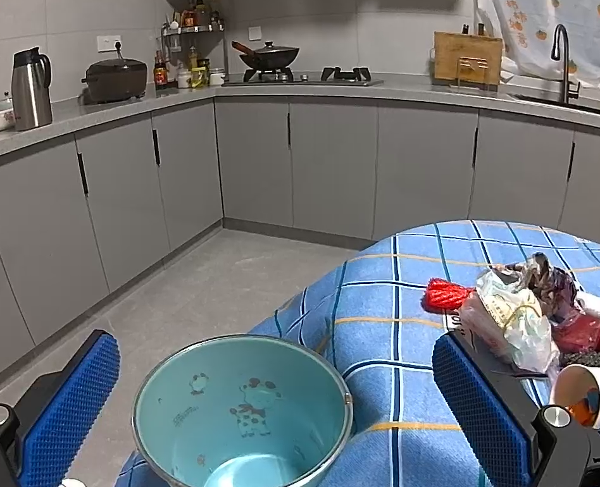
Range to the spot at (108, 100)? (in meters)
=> 1.519 meters
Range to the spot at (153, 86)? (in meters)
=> 2.074 meters
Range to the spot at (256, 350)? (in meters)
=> 0.460 meters
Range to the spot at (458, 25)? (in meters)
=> 1.697 meters
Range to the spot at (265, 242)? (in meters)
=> 2.000 meters
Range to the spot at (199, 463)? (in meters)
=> 0.459 meters
